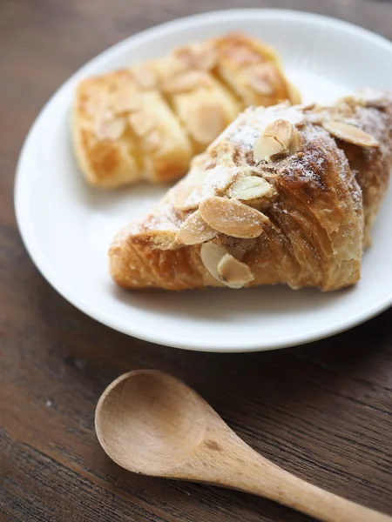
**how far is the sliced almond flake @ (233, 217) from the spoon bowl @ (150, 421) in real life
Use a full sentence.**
The sliced almond flake @ (233, 217) lies at a distance from the spoon bowl @ (150, 421) of about 2.7 inches.

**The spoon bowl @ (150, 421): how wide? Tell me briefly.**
Width-wise, the spoon bowl @ (150, 421) comes in at 1.3 inches.

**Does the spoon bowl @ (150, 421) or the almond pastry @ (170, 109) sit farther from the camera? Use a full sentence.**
Between the spoon bowl @ (150, 421) and the almond pastry @ (170, 109), the one lying at greater depth is the almond pastry.

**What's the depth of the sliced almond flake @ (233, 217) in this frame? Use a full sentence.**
The estimated depth of the sliced almond flake @ (233, 217) from the camera is 10.5 inches.

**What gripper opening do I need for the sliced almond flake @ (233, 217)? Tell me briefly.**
The sliced almond flake @ (233, 217) has a width of 0.4 inches.

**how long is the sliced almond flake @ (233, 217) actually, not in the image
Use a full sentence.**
A ruler laid along the sliced almond flake @ (233, 217) would read about 0.8 inches.

